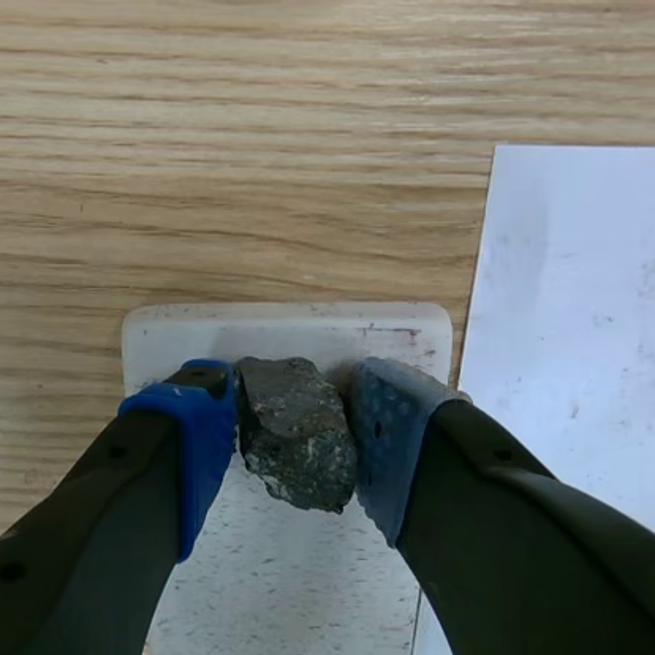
| the dark grey mineral at (x=298, y=446) width (real) | 22 mm |
